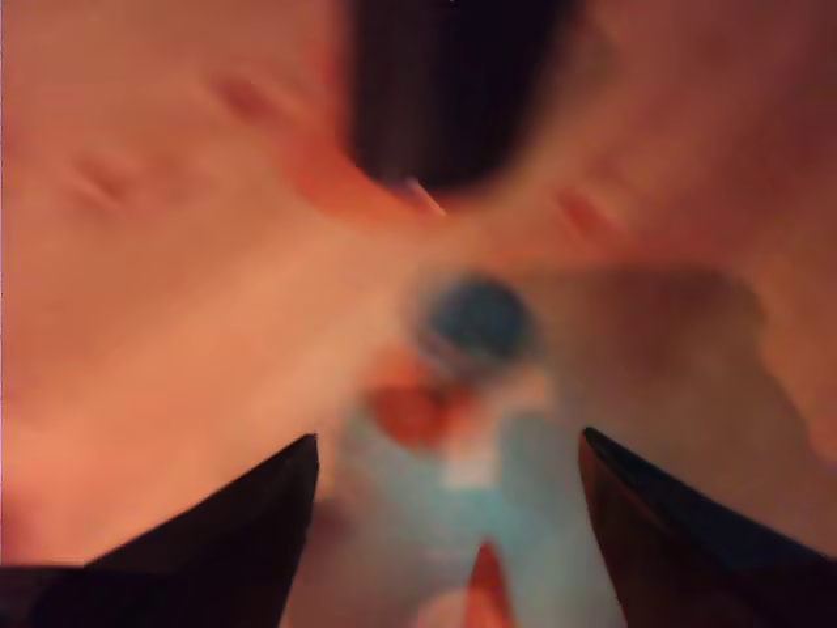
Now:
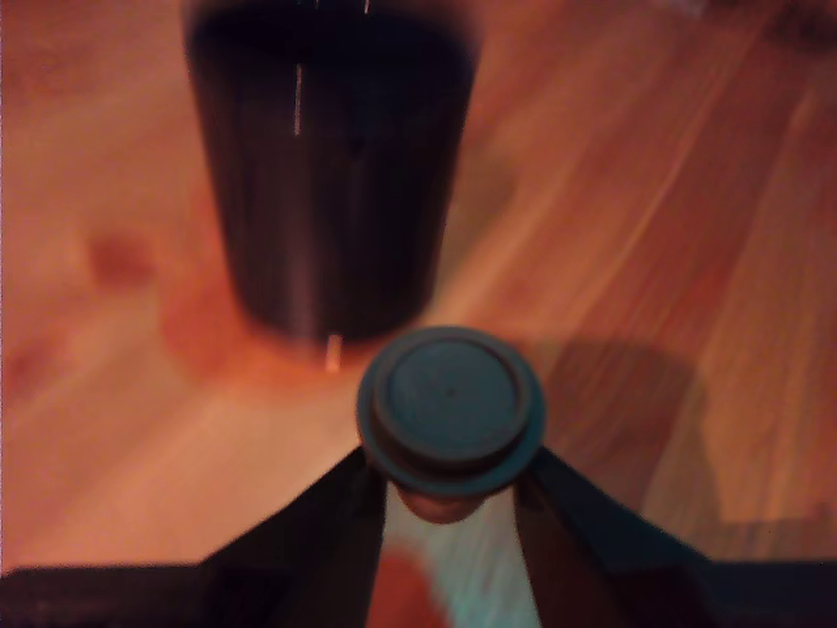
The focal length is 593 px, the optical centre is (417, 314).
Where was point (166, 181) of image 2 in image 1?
[284, 23]
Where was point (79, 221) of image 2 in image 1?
[207, 54]
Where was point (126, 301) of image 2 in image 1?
[250, 132]
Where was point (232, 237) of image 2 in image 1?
[357, 75]
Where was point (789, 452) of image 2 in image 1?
out of view
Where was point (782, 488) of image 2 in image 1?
[832, 366]
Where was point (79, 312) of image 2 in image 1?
[210, 136]
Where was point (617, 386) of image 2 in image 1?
[693, 260]
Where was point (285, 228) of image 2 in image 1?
[412, 66]
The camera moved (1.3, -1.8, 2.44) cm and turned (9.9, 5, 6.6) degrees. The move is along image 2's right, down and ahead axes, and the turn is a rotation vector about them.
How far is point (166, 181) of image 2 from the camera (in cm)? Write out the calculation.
Same point in image 1: (284, 23)
Lens distortion: small
With the camera's turn undone = (284, 23) rotated by (-9.9, -5, -6.6) degrees = (213, 155)
Parallax in x = 213 - 166 = 47 px
Pixels from centre = 213 - 417 = -204 px
Depth = (focal length × move right - pixels from centre × move ahead) / parallax = (593 × 1.3 - (-204) × 2.44) / 47 = (770.9 - (-497.76)) / 47 = 1268.66 / 47 = 27.0 cm
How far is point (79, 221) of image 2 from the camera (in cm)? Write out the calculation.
Same point in image 1: (207, 54)
Lens distortion: small
With the camera's turn undone = (207, 54) rotated by (-9.9, -5, -6.6) degrees = (138, 189)
Parallax in x = 138 - 79 = 59 px
Pixels from centre = 138 - 417 = -279 px
Depth = (focal length × move right - pixels from centre × move ahead) / parallax = (593 × 1.3 - (-279) × 2.44) / 59 = (770.9 - (-680.76)) / 59 = 1451.66 / 59 = 24.6 cm
